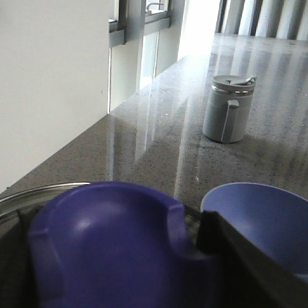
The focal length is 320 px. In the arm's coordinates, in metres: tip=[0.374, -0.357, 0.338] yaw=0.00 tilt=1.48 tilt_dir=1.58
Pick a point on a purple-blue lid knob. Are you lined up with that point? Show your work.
Purple-blue lid knob: at (113, 250)
Going straight down, the gripper lands at: (125, 231)
Gap right in the picture ≈ -0.003 m
Gap up in the picture ≈ -0.021 m
Picture right, in the arm's axes = (cos(yaw), sin(yaw)) = (cos(0.00), sin(0.00)) = (1.000, 0.000)
Picture up, in the arm's axes = (-sin(yaw), cos(yaw)) = (0.000, 1.000)
Move = gap right · picture right + gap up · picture up = -0.003 · (1.000, 0.000) + (-0.021) · (0.000, 1.000) = (-0.003, -0.021) m
New position = tip + move = (0.374, -0.357) + (-0.003, -0.021) = (0.371, -0.378) m
Distance to move = √((-0.003)² + (-0.021)²) = 0.021 m
Lined up (within 0.02 m)? 0.021 ≥ 0.02, so no
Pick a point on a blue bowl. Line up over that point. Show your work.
Blue bowl: at (279, 225)
Going straight down, the gripper lands at: (125, 231)
Gap right in the picture ≈ 0.190 m
Gap up in the picture ≈ 0.213 m
Picture right, in the arm's axes = (cos(yaw), sin(yaw)) = (cos(0.00), sin(0.00)) = (1.000, 0.000)
Picture up, in the arm's axes = (-sin(yaw), cos(yaw)) = (0.000, 1.000)
Move = gap right · picture right + gap up · picture up = 0.190 · (1.000, 0.000) + 0.213 · (0.000, 1.000) = (0.190, 0.213) m
New position = tip + move = (0.374, -0.357) + (0.190, 0.213) = (0.564, -0.144) m
Distance to move = √(0.190² + 0.213²) = 0.285 m
Lined up to begin with (within 0.02 m)? 0.285 ≥ 0.02, so no
